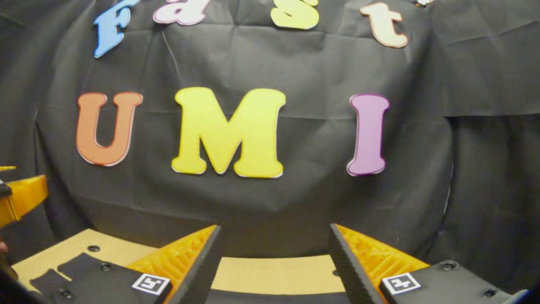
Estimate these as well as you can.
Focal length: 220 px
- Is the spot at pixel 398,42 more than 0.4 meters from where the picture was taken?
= yes
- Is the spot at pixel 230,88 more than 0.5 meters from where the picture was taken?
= yes
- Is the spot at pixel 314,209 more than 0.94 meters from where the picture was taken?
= no
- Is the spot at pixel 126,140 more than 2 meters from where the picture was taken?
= no
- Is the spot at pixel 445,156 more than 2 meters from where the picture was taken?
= no
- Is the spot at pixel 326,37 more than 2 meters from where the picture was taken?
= no
